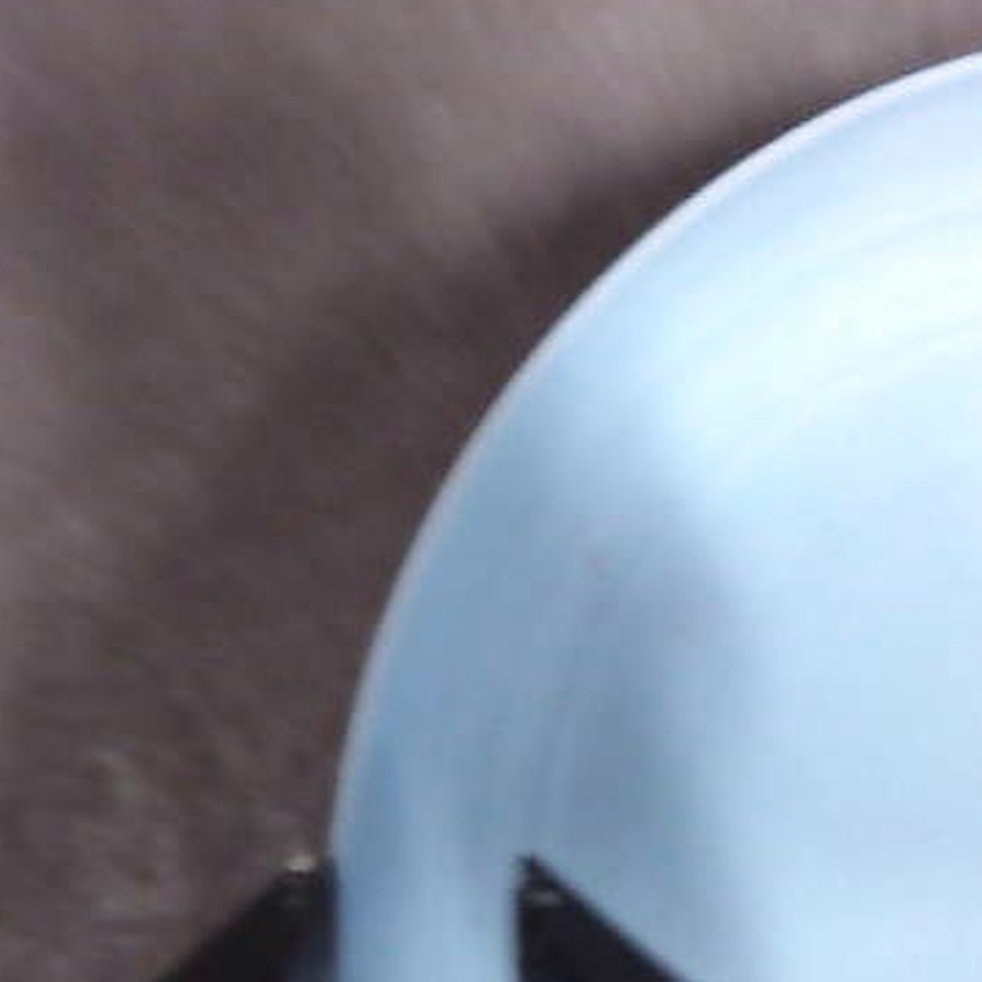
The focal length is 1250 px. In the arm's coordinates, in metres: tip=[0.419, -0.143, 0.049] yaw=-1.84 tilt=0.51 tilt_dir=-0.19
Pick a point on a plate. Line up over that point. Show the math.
Plate: at (840, 678)
Spot straight below the gripper: (428, 892)
Error right in the image ≈ 0.058 m
Error up in the image ≈ 0.028 m
Image right, in the arm's axes = (cos(yaw), sin(yaw)) = (cos(-1.84), sin(-1.84)) = (-0.266, -0.964)
Image up, in the arm's axes = (-sin(yaw), cos(yaw)) = (0.964, -0.266)
Move = error right · image right + error up · image up = 0.058 · (-0.266, -0.964) + 0.028 · (0.964, -0.266) = (0.012, -0.063) m
New position = tip + move = (0.419, -0.143) + (0.012, -0.063) = (0.431, -0.206) m
Length of the move = √(0.012² + (-0.063)²) = 0.064 m
Already lined up (within 0.02 m)? 0.064 ≥ 0.02, so no
